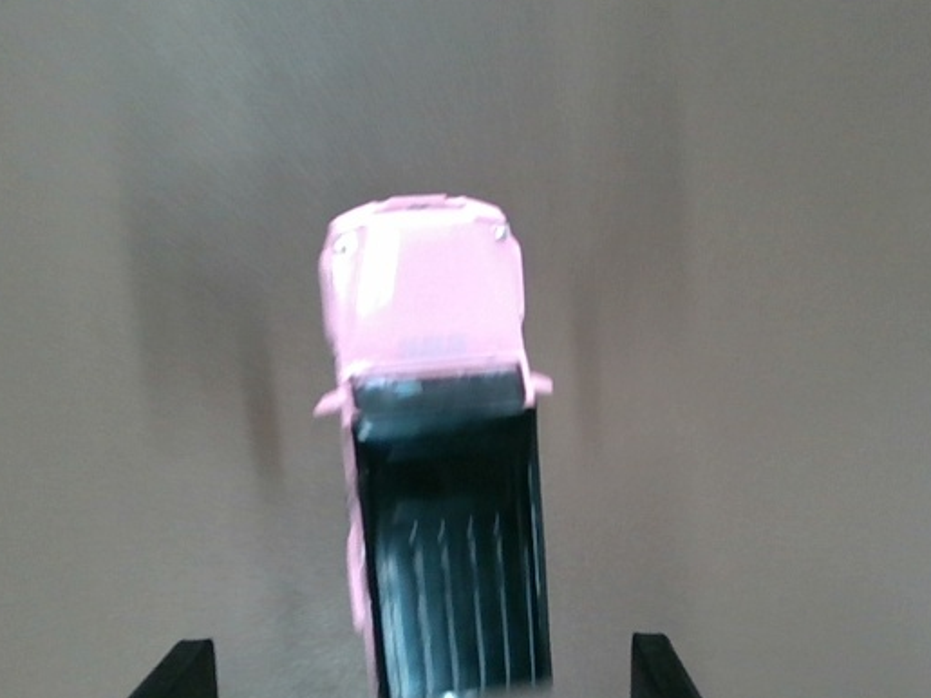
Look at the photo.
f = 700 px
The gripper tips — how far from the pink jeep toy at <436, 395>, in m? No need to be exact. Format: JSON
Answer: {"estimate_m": 0.06}
